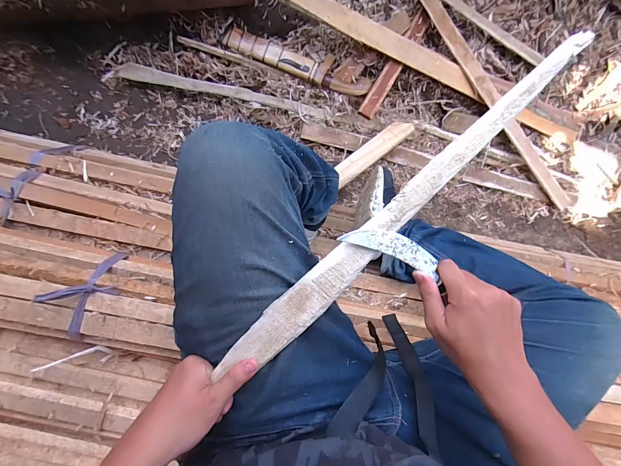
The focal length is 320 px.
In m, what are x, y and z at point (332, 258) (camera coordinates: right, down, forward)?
(0.022, 0.025, 0.318)

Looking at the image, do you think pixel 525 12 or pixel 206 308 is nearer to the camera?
pixel 206 308

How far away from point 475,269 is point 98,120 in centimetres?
103.8

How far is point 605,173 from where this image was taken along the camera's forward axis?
99.9 centimetres

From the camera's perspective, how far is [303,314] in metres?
0.322

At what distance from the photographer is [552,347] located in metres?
0.427

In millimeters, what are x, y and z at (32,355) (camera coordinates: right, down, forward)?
(-454, 201, 518)

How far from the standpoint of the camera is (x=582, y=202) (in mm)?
1001

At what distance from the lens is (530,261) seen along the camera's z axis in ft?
2.593

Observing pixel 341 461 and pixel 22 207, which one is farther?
pixel 22 207

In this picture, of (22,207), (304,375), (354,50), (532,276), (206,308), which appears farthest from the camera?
(354,50)

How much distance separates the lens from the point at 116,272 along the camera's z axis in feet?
1.685

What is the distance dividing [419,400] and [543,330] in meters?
0.214

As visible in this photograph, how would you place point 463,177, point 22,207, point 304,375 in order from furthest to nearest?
1. point 463,177
2. point 22,207
3. point 304,375

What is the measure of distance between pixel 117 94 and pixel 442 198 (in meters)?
1.035

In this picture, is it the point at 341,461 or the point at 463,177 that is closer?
the point at 341,461

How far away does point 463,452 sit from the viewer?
392mm

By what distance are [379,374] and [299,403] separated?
0.339 feet

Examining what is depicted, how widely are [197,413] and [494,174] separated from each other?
104.0cm

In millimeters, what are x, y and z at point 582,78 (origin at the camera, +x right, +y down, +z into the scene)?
(799, -454, 927)

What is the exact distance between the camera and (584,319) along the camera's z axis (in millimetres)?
435

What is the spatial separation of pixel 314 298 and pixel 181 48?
96.6cm

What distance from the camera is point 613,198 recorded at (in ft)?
3.261
